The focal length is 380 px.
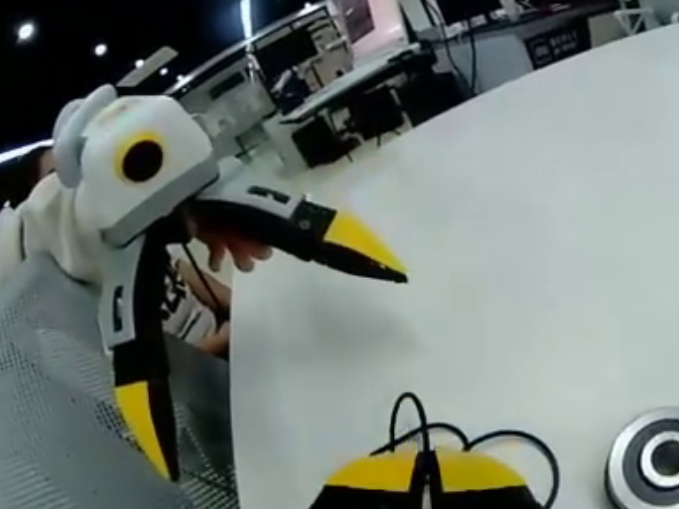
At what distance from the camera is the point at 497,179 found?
0.297 meters

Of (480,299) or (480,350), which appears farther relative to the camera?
(480,299)

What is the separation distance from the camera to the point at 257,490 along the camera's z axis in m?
0.170

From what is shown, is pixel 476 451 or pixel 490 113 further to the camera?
pixel 490 113

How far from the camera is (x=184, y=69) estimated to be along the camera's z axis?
4657 mm

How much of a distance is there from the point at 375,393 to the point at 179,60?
5606mm

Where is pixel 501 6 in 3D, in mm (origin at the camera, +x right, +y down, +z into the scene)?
(1074, -1867, 2124)

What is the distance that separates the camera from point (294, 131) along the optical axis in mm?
3858

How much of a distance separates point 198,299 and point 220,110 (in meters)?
4.744

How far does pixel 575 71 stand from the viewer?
0.466 m

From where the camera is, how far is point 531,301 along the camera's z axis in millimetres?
176

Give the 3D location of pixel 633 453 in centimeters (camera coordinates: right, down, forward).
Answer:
(8.9, 6.3, 7.7)

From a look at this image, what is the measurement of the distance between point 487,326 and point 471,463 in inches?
4.17

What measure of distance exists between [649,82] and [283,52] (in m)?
3.687

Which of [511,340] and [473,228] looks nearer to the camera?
[511,340]

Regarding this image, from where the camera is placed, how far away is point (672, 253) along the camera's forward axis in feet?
0.459

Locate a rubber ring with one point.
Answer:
(402, 417)

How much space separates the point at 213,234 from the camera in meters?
0.239
